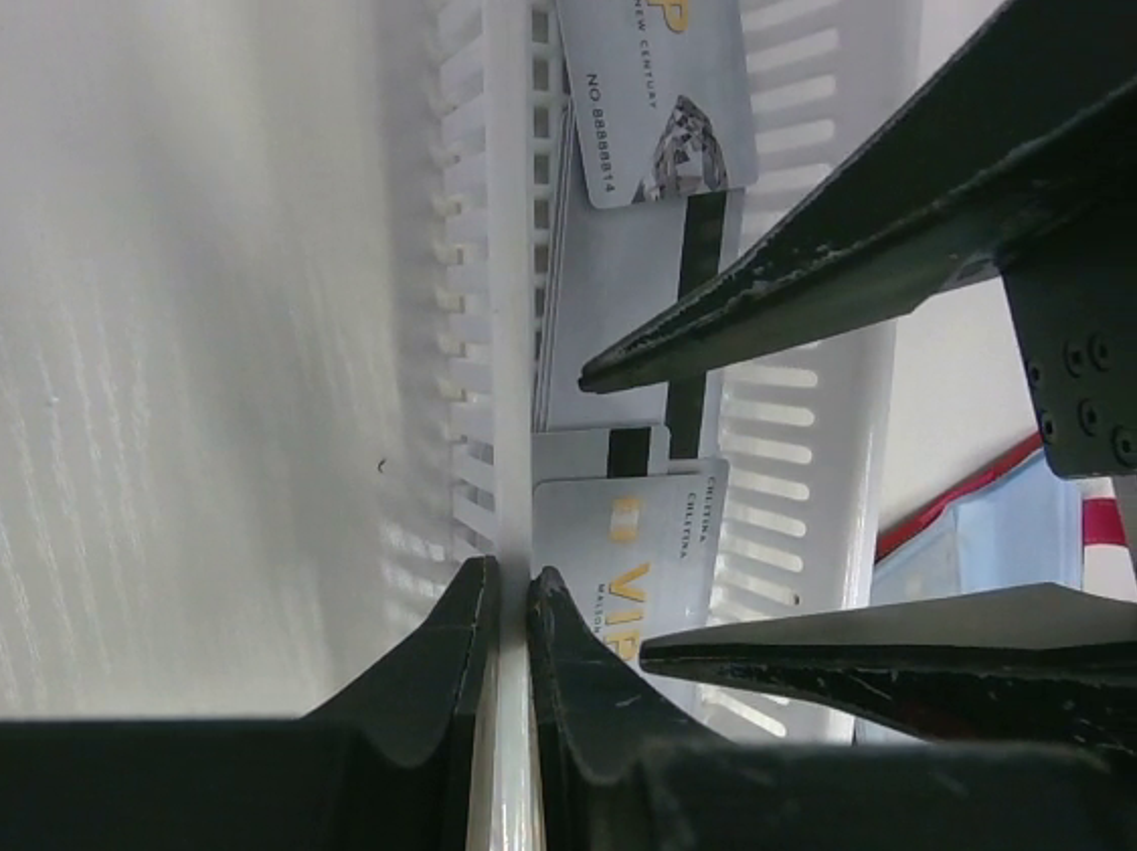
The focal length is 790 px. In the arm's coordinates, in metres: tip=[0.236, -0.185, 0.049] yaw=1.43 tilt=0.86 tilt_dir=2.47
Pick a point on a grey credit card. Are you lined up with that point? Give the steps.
Grey credit card: at (658, 63)
Going straight down, the gripper lands at: (432, 548)
Error right in the image ~ 0.055 m
Error up in the image ~ 0.110 m
Image right, in the arm's axes = (cos(yaw), sin(yaw)) = (cos(1.43), sin(1.43)) = (0.140, 0.990)
Image up, in the arm's axes = (-sin(yaw), cos(yaw)) = (-0.990, 0.140)
Move = error right * image right + error up * image up = 0.055 * (0.140, 0.990) + 0.110 * (-0.990, 0.140) = (-0.101, 0.070) m
New position = tip + move = (0.236, -0.185) + (-0.101, 0.070) = (0.135, -0.115) m
Distance to move = sqrt((-0.101)**2 + 0.070**2) = 0.123 m
Lined up (within 0.02 m)? 0.123 >= 0.02, so no
